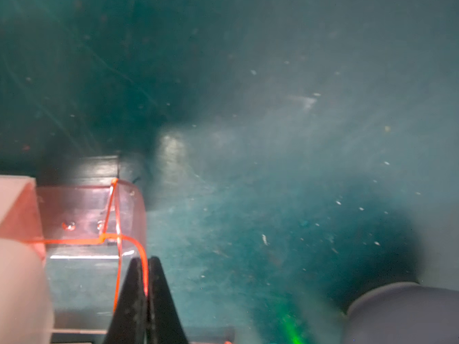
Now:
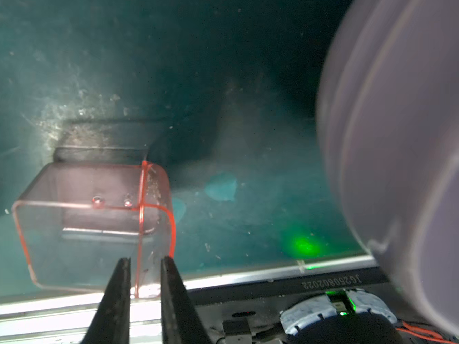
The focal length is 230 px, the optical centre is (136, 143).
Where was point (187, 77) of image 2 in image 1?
[264, 312]
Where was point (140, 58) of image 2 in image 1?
[242, 306]
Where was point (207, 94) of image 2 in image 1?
[273, 318]
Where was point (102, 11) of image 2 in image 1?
[229, 291]
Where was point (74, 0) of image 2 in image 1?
[216, 287]
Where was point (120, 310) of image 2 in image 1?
on the gripper
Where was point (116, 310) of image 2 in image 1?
on the gripper
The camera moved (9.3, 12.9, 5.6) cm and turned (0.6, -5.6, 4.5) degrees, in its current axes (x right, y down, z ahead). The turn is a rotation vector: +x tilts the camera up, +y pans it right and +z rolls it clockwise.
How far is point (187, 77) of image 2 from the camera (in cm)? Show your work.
Same point in image 1: (264, 312)
Lens distortion: small, but non-square pixels can throw off triangulation
Depth: about 9.3 cm
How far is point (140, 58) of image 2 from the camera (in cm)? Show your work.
Same point in image 1: (242, 306)
Lens distortion: small, but non-square pixels can throw off triangulation
Depth: about 9.0 cm
